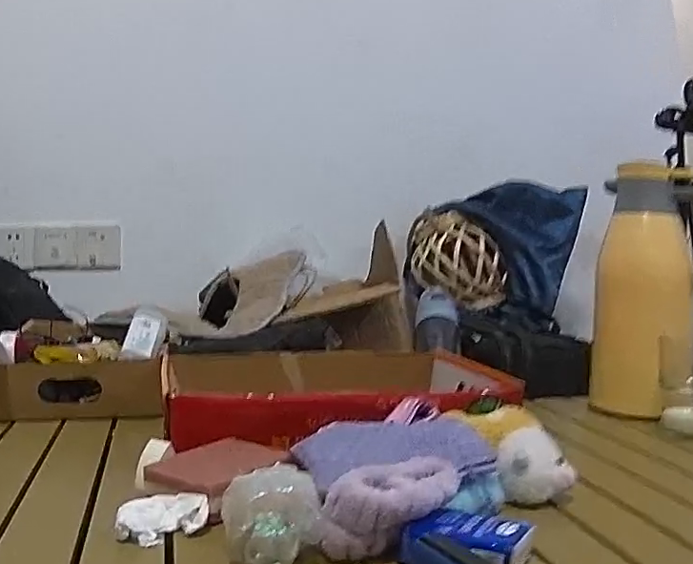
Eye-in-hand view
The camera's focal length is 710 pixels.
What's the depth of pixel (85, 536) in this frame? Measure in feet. The z-distance from the camera to pixel (85, 536) is 1.4 ft.
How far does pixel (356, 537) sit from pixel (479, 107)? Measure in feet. The distance of pixel (479, 107) from pixel (356, 537) is about 4.1 ft.
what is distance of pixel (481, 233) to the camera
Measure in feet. In camera coordinates, pixel (481, 233) has a depth of 4.4 ft.
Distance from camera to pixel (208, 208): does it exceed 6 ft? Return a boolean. false
